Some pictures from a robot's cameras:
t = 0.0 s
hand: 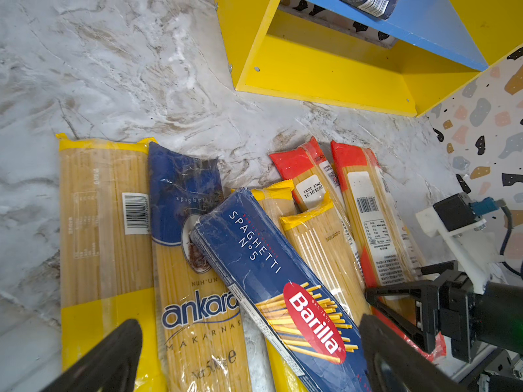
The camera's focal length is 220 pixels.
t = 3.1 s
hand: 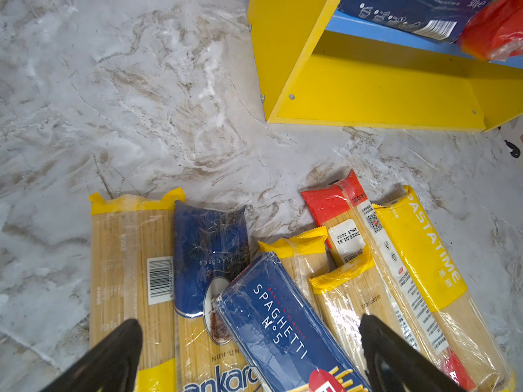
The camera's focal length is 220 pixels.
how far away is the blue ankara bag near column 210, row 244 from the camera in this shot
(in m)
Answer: 0.222
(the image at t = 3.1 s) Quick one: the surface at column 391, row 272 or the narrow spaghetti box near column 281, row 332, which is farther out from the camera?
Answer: surface at column 391, row 272
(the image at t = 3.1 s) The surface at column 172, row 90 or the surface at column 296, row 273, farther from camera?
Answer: surface at column 172, row 90
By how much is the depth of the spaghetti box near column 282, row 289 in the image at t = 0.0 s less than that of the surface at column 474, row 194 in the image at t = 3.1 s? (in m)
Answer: 0.223
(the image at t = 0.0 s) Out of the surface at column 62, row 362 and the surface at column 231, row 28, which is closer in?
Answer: surface at column 62, row 362
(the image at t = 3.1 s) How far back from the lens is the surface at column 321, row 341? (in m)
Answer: 0.198
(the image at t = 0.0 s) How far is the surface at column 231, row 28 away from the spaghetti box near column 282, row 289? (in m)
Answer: 0.359
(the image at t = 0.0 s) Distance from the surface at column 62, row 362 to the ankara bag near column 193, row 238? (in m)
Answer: 0.135
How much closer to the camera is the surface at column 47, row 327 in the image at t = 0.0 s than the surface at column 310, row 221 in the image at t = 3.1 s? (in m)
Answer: 0.131
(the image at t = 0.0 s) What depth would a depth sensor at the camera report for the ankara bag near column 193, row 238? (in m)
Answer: 0.202
